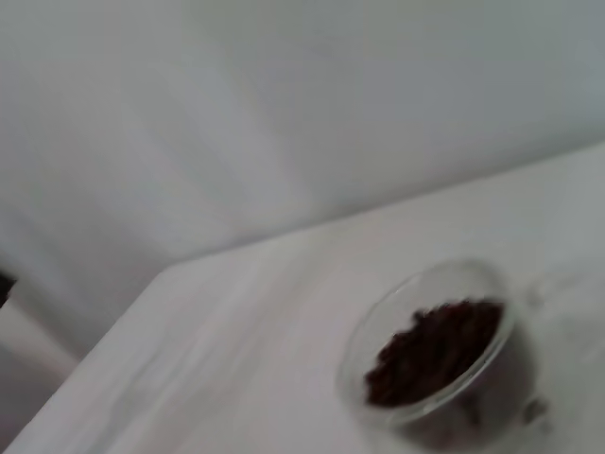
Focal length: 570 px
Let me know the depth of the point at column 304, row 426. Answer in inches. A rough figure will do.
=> Approx. 14in.
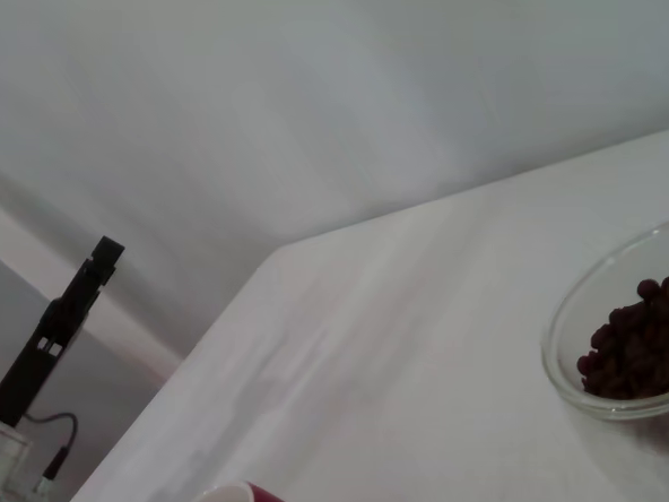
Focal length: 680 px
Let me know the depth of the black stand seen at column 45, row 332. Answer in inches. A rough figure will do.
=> Approx. 17in.
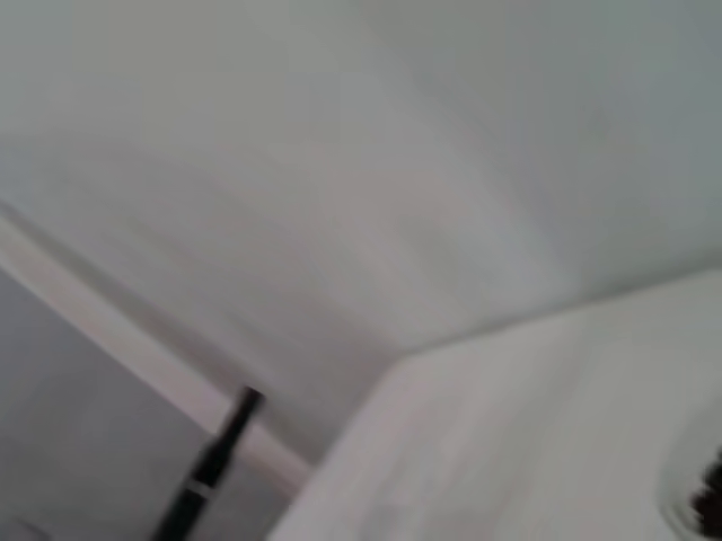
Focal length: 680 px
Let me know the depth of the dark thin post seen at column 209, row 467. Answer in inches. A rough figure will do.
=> Approx. 19in.
